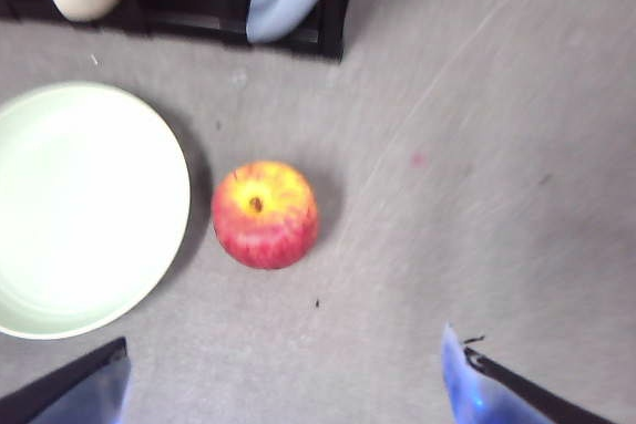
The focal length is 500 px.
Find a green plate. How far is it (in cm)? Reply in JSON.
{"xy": [61, 208], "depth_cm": 39.9}
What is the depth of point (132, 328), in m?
0.371
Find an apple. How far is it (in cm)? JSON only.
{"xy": [265, 213], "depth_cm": 31.6}
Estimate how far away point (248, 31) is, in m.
0.376
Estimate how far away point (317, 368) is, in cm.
35.1
